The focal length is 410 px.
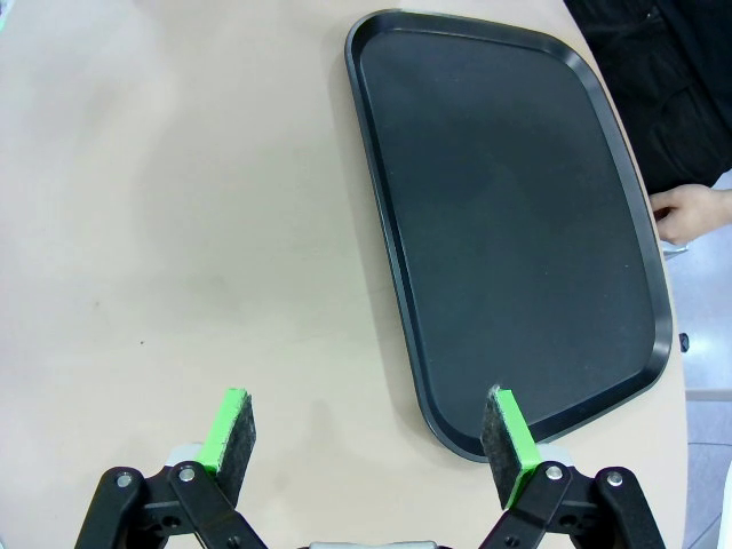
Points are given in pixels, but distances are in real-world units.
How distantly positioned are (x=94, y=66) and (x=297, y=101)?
6.39 inches

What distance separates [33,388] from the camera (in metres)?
0.18

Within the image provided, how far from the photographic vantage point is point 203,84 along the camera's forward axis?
246mm

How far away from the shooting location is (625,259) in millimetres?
315

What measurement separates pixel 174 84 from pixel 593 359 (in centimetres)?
37.2

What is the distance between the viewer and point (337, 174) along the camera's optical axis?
260mm

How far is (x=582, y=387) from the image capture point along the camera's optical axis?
281 mm

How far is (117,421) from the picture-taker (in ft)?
0.65

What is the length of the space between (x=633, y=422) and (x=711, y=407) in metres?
1.78

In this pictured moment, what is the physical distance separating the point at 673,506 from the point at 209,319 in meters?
0.47

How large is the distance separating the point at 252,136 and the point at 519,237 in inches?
7.86

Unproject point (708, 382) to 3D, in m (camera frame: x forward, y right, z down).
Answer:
(1.496, 1.692, 0.489)

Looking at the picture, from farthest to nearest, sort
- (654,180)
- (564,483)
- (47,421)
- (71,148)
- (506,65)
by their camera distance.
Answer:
(654,180)
(506,65)
(71,148)
(47,421)
(564,483)

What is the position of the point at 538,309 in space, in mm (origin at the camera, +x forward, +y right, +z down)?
(280, 123, 18)

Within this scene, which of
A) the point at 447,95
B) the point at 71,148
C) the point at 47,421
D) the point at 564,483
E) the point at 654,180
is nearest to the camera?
the point at 564,483

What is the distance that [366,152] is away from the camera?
25.5cm

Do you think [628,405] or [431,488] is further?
[628,405]

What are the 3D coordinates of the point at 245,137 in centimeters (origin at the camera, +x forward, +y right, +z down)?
(24.7, -7.9, -9.5)

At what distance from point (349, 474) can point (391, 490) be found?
0.097 ft

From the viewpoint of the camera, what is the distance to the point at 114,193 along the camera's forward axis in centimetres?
21.9

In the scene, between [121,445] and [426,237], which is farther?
[426,237]

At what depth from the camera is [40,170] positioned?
0.21 meters
